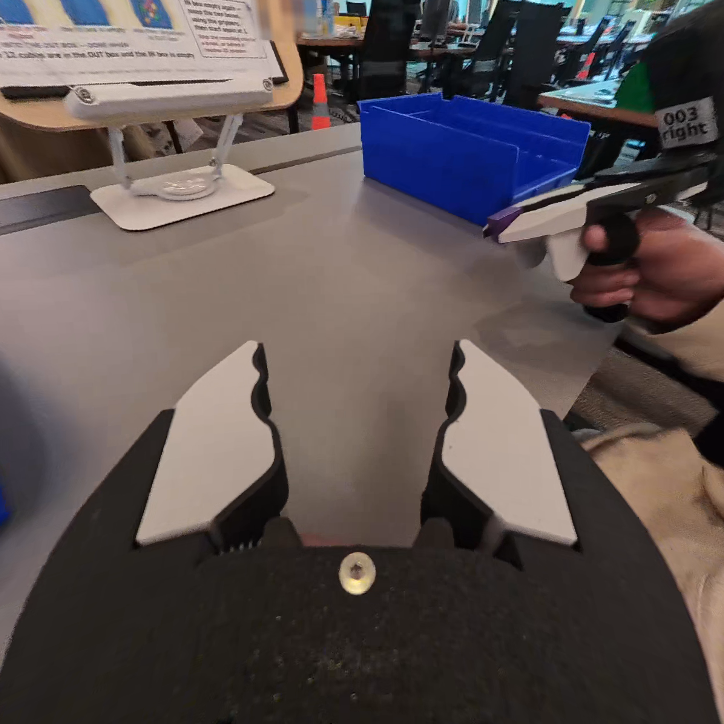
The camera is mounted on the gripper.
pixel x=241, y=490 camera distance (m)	0.065
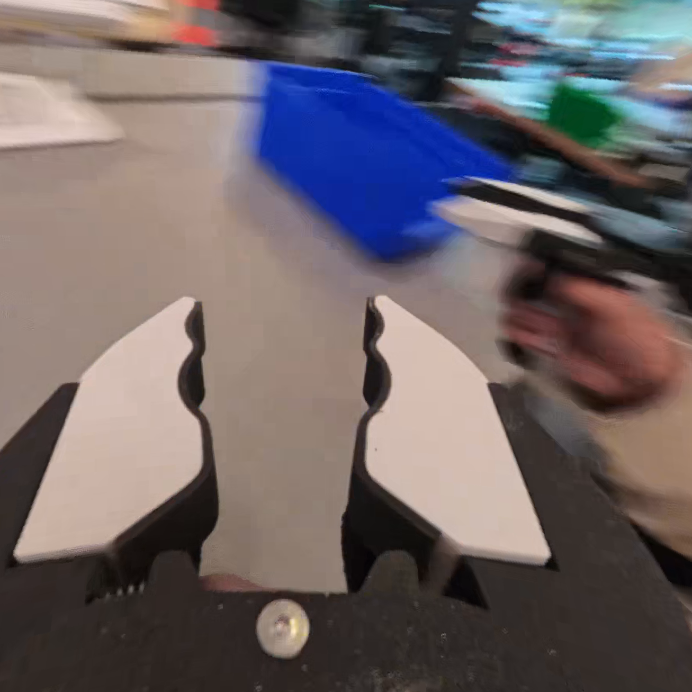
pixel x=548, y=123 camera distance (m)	1.608
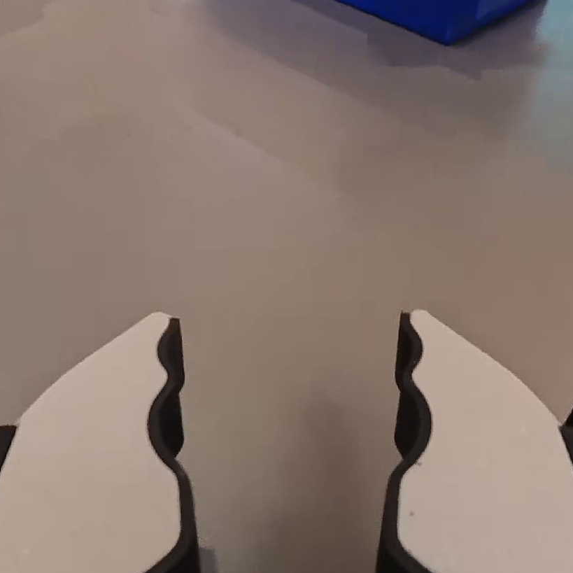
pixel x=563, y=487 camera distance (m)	0.076
